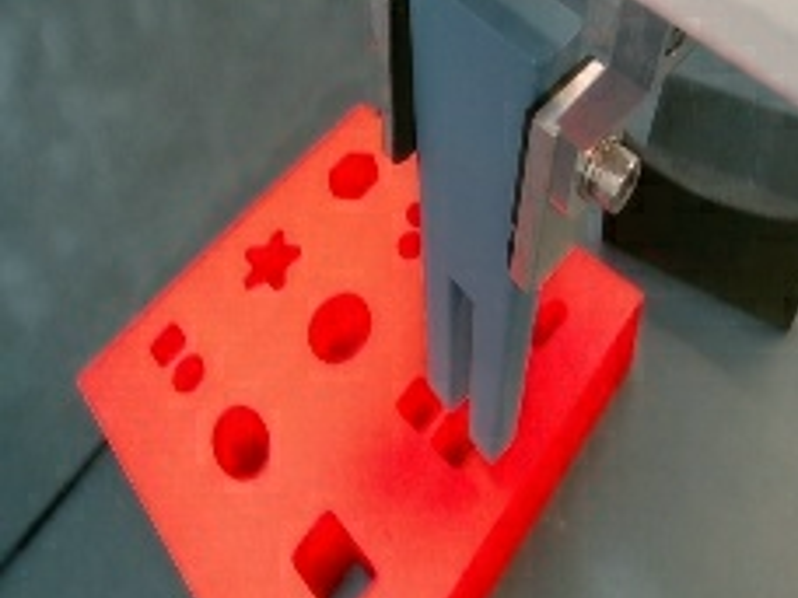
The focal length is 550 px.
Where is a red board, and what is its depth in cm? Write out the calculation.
Pixel: (274, 417)
Edges: (148, 308), (512, 551)
Size in pixels = √((512 − 148)² + (551 − 308)²) = 438 px
Actual size ≈ 24.1 cm
Distance from the camera = focal length × actual size ÷ size in pixels = 550 × 24.1 ÷ 438 = 30.3 cm
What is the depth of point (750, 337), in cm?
32.5
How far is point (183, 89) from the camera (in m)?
0.391
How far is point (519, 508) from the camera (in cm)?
26.0
